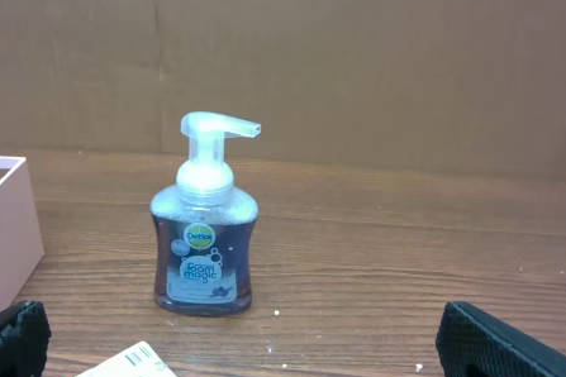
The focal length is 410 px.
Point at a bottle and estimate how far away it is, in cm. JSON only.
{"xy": [203, 209], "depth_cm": 30.2}
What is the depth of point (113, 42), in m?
0.56
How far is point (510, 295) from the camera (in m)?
0.39
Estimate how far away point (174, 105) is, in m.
0.60
